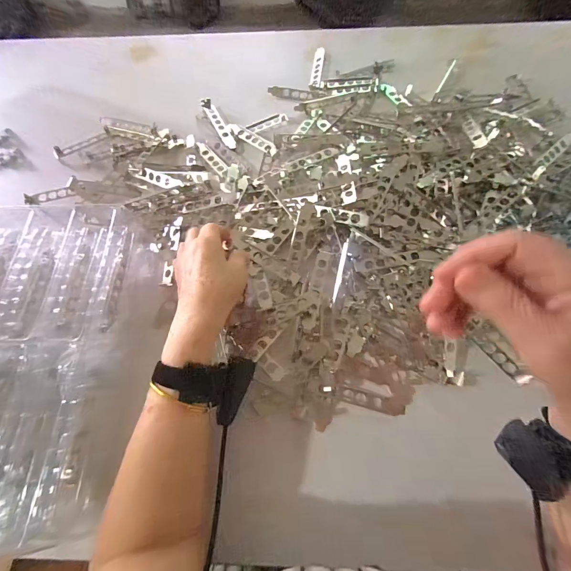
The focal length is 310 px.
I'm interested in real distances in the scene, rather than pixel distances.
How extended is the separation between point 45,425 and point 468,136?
27.84 inches

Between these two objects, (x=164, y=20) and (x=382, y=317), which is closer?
(x=382, y=317)

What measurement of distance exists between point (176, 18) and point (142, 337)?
260.0cm

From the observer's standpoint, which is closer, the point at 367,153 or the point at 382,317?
the point at 382,317

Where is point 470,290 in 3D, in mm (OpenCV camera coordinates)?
(117, 3, 195)

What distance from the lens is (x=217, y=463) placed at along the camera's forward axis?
0.327 metres

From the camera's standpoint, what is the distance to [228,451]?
0.337 meters

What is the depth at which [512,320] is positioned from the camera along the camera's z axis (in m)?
0.182

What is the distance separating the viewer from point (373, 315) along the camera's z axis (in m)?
0.409

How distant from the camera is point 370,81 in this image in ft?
1.909

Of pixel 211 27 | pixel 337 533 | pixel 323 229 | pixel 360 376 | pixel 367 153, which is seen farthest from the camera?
pixel 211 27

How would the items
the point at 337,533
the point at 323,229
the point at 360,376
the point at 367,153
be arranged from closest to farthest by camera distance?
1. the point at 337,533
2. the point at 360,376
3. the point at 323,229
4. the point at 367,153

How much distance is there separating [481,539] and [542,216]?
0.428 m

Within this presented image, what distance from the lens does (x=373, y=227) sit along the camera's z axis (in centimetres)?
44.7

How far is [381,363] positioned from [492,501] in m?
0.166

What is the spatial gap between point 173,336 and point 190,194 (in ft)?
0.855

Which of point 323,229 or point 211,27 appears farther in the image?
point 211,27

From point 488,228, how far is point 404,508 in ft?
1.237

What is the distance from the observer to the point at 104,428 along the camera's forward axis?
0.362m

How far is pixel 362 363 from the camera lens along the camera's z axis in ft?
1.291

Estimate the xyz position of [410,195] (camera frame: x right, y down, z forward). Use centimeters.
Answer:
(18.6, -13.3, 45.8)

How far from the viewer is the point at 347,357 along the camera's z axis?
393mm

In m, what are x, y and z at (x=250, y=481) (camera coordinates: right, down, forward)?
(-0.038, 0.211, 0.331)
